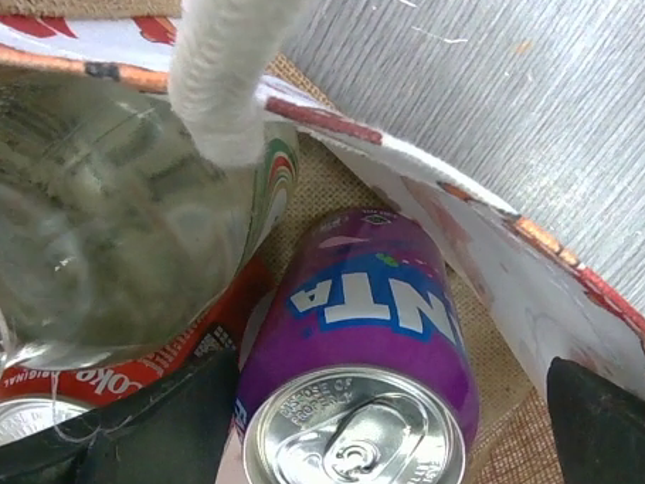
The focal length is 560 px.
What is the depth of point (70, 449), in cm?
8.1
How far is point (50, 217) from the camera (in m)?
0.09
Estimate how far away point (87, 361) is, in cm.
11.2
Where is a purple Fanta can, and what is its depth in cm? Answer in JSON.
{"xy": [357, 399], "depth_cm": 12.2}
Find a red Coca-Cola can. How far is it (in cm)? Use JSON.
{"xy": [29, 399], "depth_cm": 13.3}
